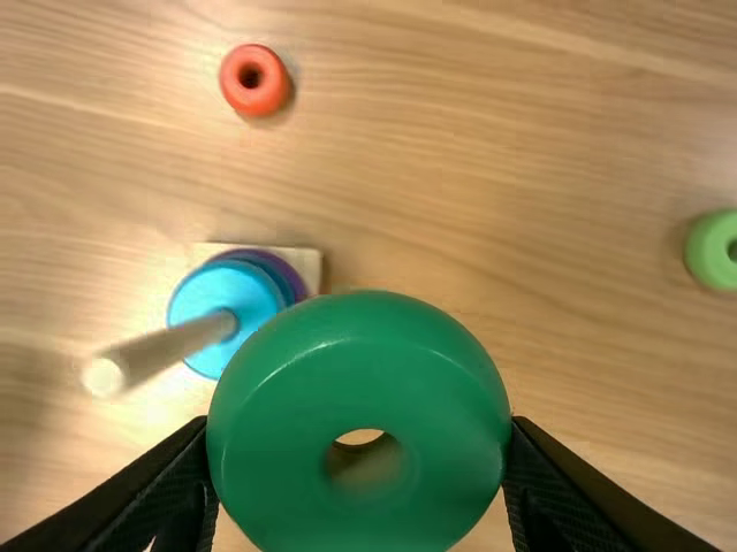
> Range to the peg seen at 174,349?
14.9 cm
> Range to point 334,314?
7.8 cm
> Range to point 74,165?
30.0 cm
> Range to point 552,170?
30.4 cm
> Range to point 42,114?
29.8 cm
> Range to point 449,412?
7.8 cm
